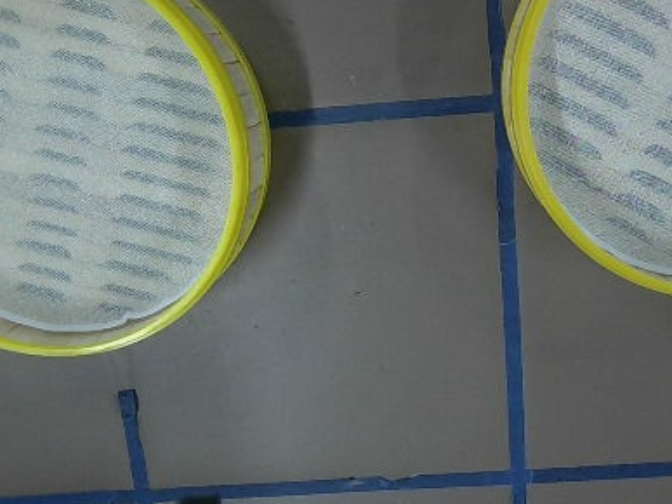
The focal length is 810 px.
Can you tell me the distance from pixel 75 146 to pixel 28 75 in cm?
4.5

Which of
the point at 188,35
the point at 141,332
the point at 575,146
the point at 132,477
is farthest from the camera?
the point at 132,477

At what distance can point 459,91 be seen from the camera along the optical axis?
45.9 centimetres

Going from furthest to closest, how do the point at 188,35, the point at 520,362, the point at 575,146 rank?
1. the point at 520,362
2. the point at 575,146
3. the point at 188,35

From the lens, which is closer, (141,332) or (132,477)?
(141,332)

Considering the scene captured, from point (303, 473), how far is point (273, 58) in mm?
263

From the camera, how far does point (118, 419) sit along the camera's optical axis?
21.07 inches

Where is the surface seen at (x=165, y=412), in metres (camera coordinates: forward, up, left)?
(0.530, -0.102, 0.108)

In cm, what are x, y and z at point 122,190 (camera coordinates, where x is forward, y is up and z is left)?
(46.8, 3.5, 12.0)

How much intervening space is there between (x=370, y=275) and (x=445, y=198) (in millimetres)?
65

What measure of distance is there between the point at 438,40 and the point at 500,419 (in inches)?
9.30

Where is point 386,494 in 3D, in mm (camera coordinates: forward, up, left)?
(528, -156, -33)

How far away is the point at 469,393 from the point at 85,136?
0.274m

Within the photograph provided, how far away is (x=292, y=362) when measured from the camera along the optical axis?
0.512 metres

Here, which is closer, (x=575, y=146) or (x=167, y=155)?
(x=575, y=146)

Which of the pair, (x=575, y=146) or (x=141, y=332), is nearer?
(x=575, y=146)

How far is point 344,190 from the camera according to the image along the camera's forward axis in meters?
0.481

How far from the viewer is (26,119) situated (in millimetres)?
463

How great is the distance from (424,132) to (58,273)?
22.7 cm

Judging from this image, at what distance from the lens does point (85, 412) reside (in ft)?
1.761

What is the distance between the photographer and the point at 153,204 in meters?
0.467

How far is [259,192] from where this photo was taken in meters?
0.463

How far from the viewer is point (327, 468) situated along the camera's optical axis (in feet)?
1.731
